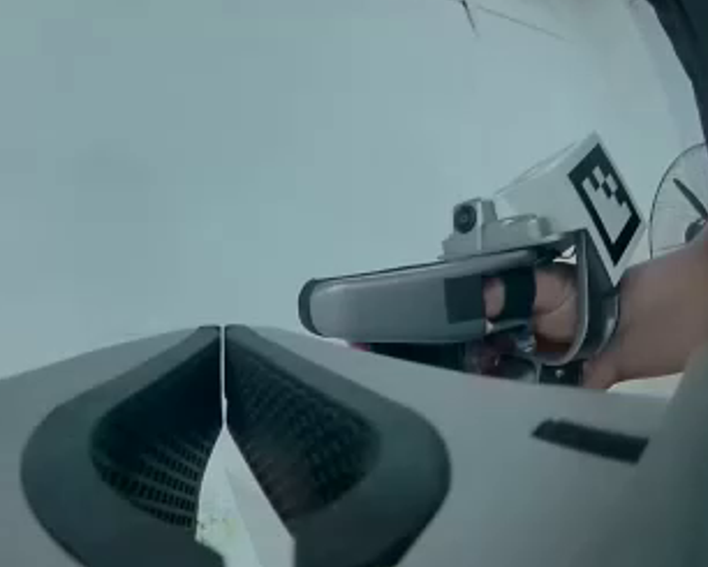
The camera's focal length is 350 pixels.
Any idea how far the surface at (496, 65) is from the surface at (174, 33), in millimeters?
About 1180 mm, straight-line.
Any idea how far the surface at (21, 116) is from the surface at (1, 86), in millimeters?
About 103 mm, straight-line.
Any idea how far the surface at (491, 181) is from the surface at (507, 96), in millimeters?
About 391 mm, straight-line.
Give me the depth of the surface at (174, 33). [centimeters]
Roughly 60.8 cm from the viewpoint.
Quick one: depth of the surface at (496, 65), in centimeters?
120.9 cm from the camera.
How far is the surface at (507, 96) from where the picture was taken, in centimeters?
I'd estimate 122.4 cm.
